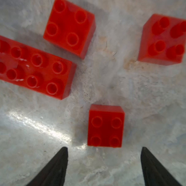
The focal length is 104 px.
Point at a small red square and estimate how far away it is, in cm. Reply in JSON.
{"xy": [106, 125], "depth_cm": 9.1}
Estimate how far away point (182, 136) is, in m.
0.120
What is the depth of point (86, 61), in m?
0.105
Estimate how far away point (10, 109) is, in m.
0.107
